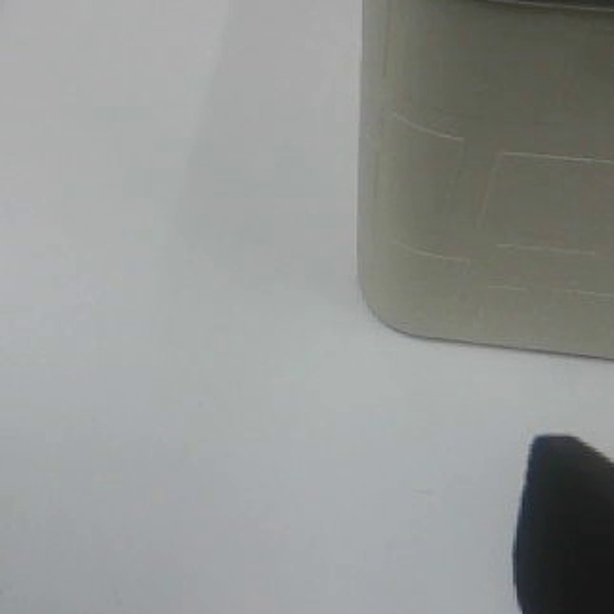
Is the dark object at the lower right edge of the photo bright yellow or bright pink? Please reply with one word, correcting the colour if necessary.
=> Black
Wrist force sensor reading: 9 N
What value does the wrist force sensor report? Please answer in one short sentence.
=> The wrist force sensor reports 9 N.
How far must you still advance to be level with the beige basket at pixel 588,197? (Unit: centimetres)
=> Moving straight along its axis, the tool tip reaches the level of the beige basket at pixel 588,197 after 22 cm.
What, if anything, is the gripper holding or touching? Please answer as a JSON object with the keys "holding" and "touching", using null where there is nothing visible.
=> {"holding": null, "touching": null}
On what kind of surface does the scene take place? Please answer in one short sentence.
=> The scene takes place on a plain white surface.
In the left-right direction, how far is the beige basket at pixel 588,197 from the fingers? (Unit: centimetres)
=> The lateral move that lines the hand up with the beige basket at pixel 588,197 is 12 cm right.
